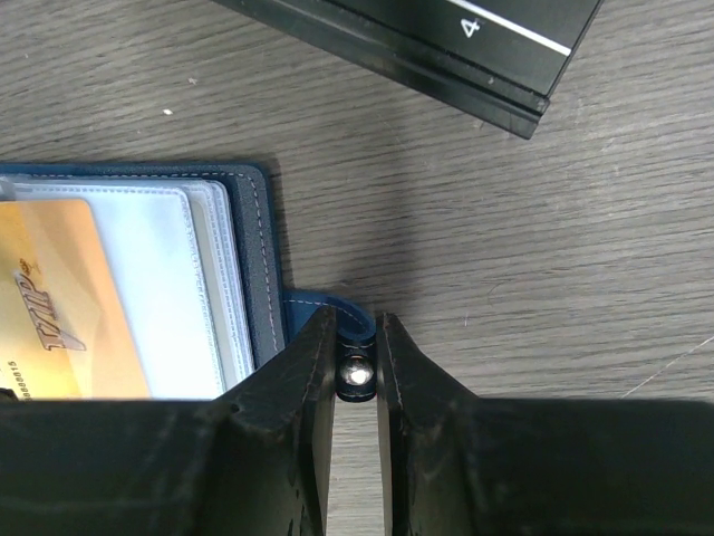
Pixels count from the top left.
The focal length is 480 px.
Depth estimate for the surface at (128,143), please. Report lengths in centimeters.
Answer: 14.0
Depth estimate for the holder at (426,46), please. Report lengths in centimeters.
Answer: 8.3
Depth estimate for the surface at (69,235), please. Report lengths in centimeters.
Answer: 14.3
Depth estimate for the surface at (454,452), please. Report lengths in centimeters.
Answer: 3.9
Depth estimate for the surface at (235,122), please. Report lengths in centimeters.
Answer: 13.3
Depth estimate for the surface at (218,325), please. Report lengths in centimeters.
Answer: 14.9
